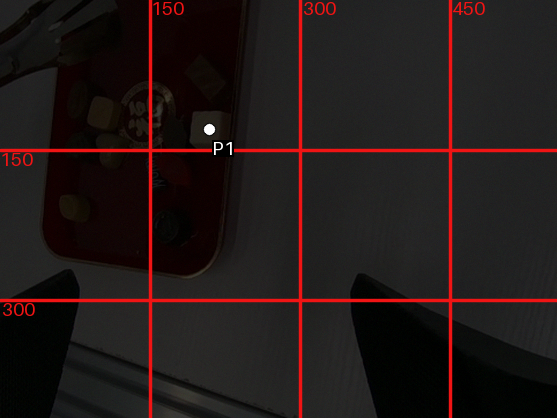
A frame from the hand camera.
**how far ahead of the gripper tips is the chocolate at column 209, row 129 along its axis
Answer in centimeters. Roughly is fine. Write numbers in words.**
seventeen centimetres

